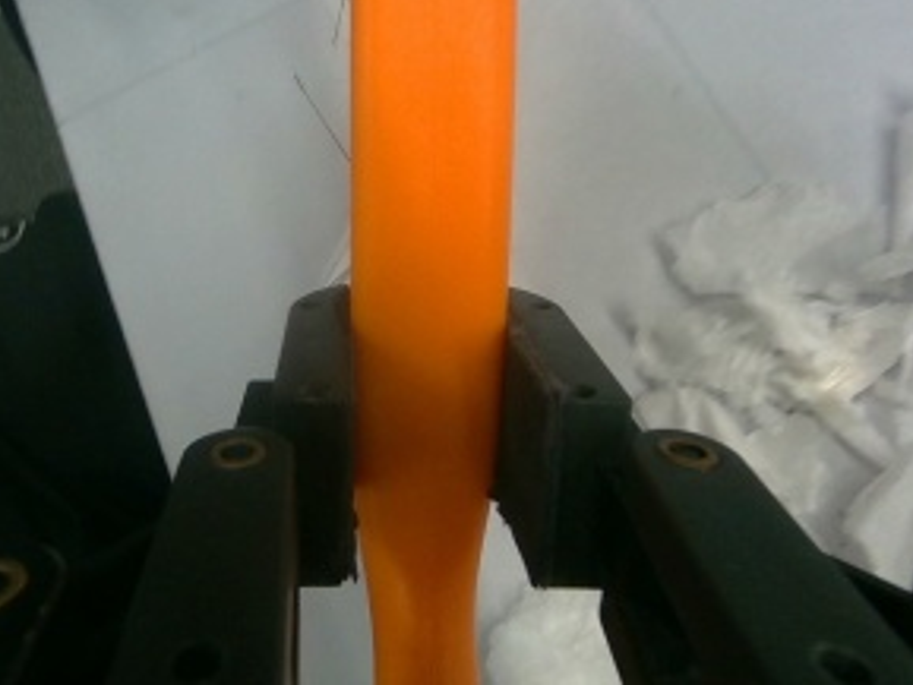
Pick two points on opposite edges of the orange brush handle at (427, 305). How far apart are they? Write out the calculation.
Actual span ≈ 2.0 cm
Edges: (352, 305), (503, 306)
Span in pixels = √((503 - 352)² + (306 - 305)²) = 151 px
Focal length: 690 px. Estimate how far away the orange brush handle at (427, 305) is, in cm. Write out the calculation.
Distance = focal length · actual span / span in pixels = 690 · 2.0 / 151 = 9.1 cm
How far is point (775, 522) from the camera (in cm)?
6.0
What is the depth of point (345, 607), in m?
0.19
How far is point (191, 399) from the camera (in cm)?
21.6
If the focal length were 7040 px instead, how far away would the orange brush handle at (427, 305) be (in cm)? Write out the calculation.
Distance = focal length · actual span / span in pixels = 7040 · 2.0 / 151 = 93.2 cm
